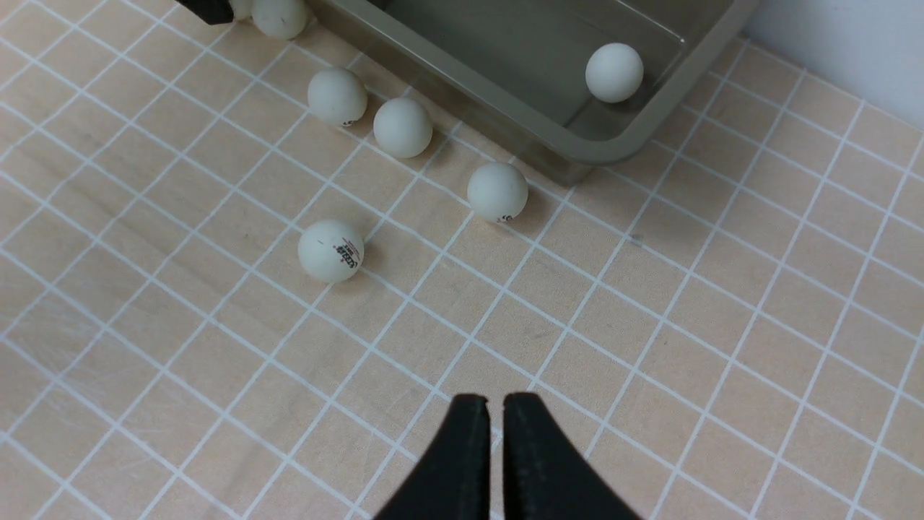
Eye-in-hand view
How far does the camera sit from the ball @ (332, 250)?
390 millimetres
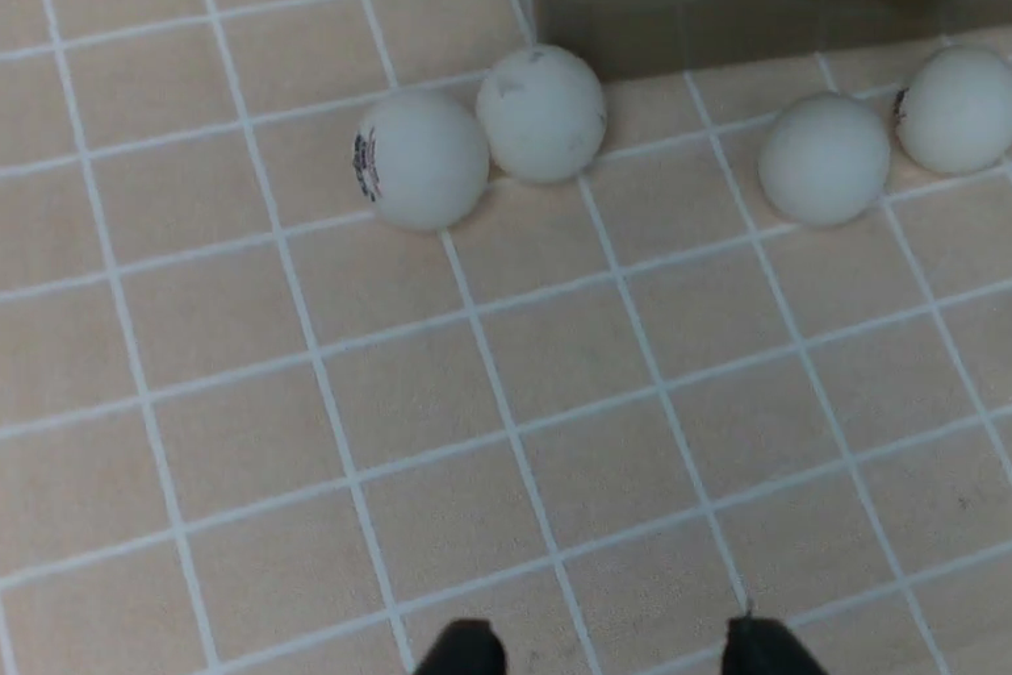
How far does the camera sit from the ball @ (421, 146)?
334 millimetres
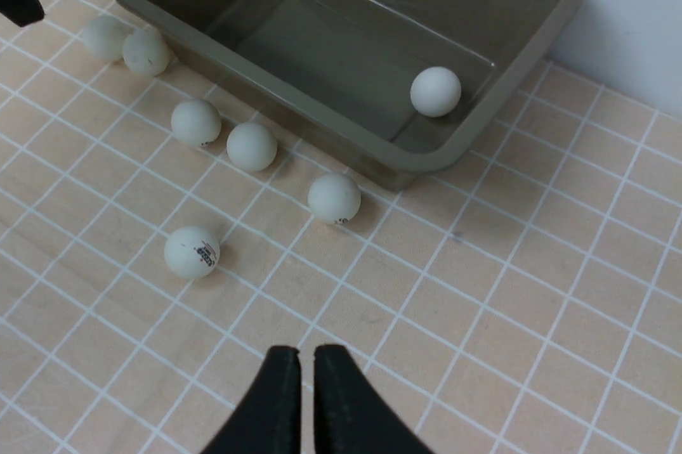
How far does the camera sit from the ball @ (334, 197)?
422 millimetres
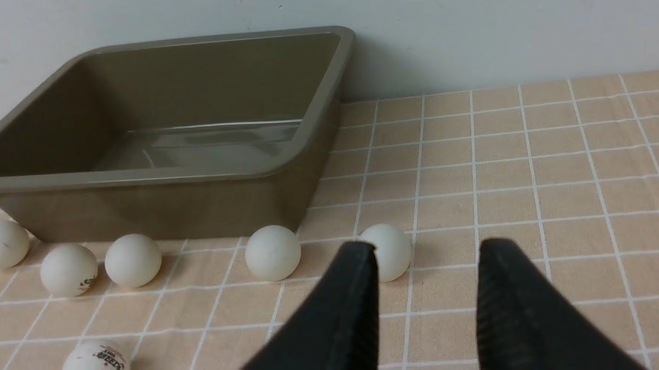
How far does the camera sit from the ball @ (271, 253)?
478 millimetres
